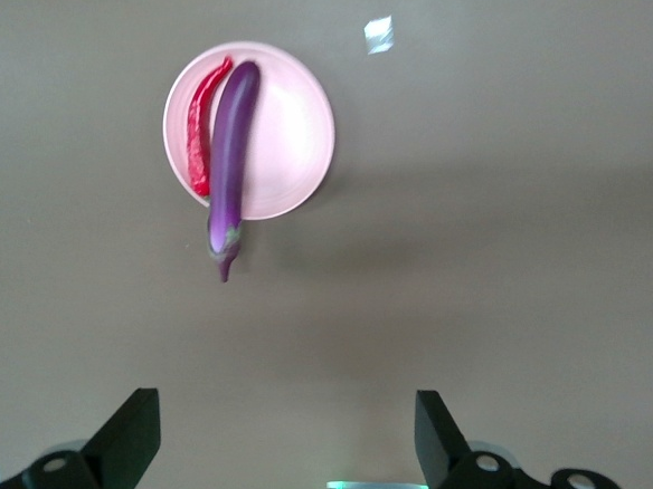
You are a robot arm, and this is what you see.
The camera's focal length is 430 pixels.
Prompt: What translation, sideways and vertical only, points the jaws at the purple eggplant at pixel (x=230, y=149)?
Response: left by 8.5 centimeters / up by 13.0 centimeters

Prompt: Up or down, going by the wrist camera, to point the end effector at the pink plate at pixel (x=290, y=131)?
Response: up

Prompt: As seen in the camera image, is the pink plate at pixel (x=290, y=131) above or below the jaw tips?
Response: above

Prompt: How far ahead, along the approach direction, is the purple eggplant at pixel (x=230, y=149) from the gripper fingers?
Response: about 32.9 centimeters

